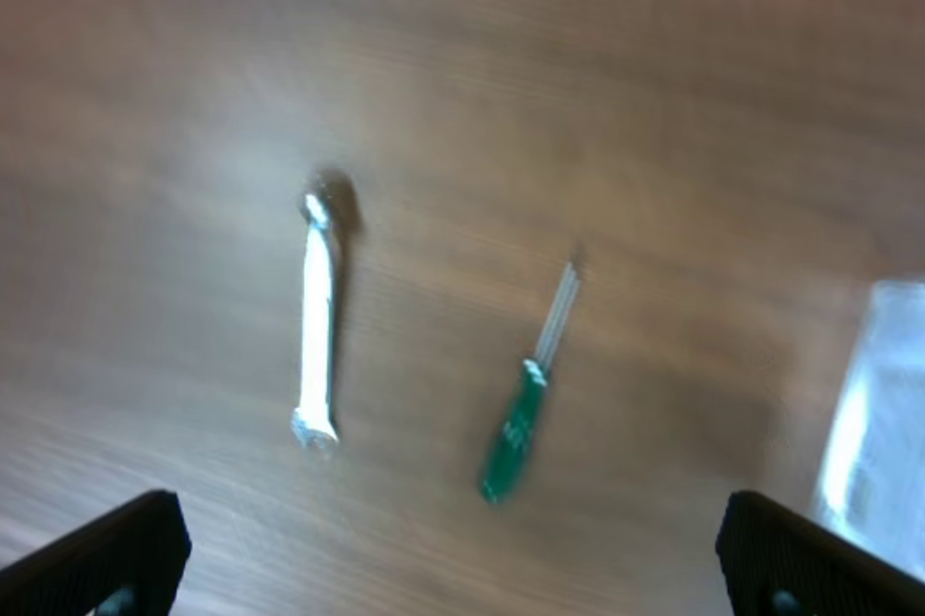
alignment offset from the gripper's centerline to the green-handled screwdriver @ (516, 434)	Right: 3.0 cm, down: 10.6 cm.
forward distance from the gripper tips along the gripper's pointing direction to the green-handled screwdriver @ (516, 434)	15.9 cm.
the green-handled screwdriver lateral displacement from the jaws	Right: 3.0 cm.
